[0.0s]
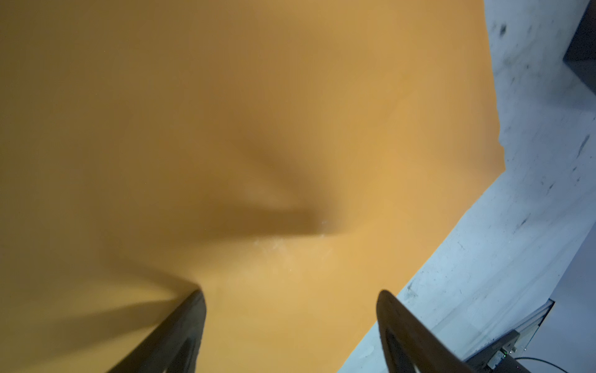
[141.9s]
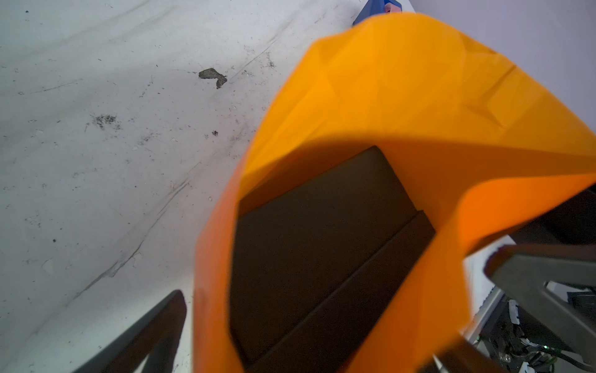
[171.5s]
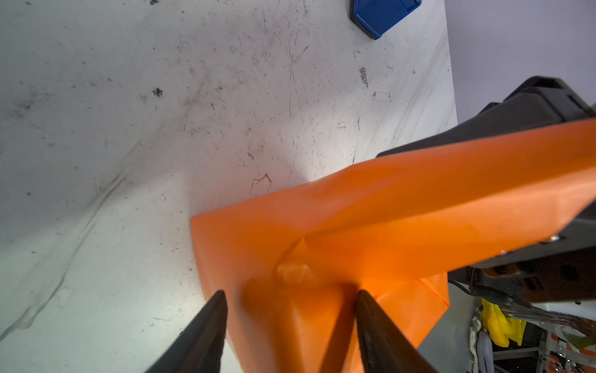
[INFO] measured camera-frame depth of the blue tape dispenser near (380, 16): 0.264 m
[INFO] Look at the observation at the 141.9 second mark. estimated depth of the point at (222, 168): 0.233 m
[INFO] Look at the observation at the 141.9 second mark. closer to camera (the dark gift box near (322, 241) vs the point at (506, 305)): The dark gift box near (322, 241)
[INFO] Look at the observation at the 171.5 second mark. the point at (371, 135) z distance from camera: 0.311 m
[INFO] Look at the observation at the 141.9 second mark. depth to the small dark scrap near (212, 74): 0.261 m
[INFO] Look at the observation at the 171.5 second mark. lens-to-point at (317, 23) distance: 0.242 m
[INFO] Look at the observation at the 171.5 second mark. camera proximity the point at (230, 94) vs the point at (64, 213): The point at (64, 213)
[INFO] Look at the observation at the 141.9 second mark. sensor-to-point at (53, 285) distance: 0.157 m
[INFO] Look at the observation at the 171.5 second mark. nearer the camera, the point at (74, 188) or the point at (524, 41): The point at (74, 188)
